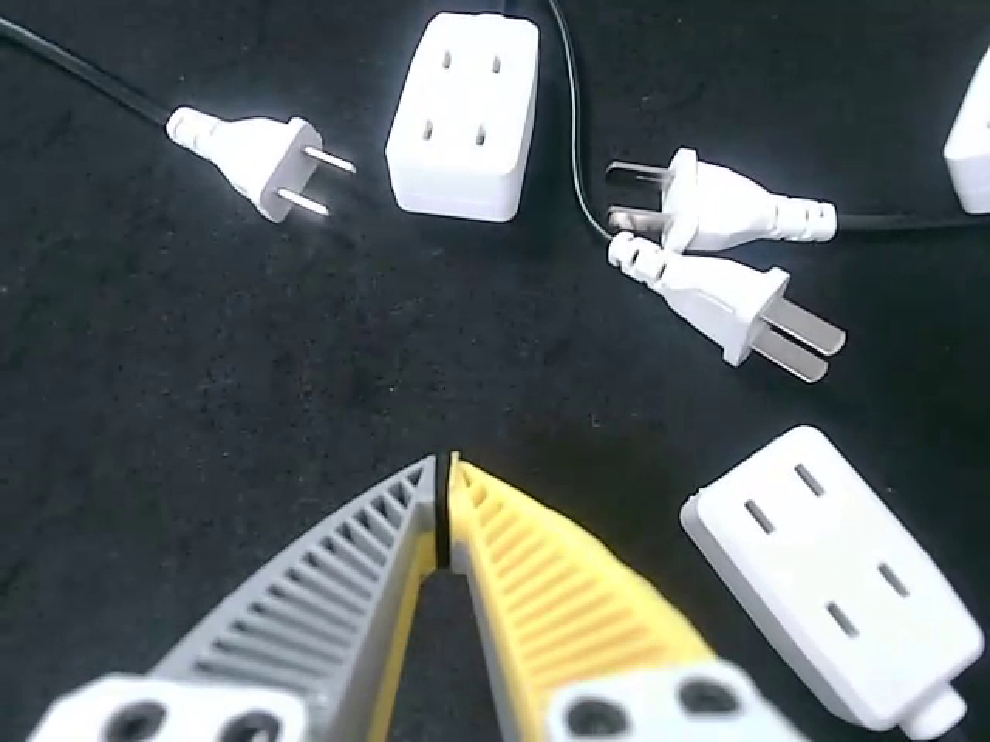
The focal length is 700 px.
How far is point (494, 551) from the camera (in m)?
0.104
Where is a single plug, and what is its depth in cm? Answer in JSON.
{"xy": [256, 155], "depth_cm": 16.8}
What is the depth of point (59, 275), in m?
0.176
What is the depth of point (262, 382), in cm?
16.5
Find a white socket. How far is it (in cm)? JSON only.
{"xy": [461, 116], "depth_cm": 15.7}
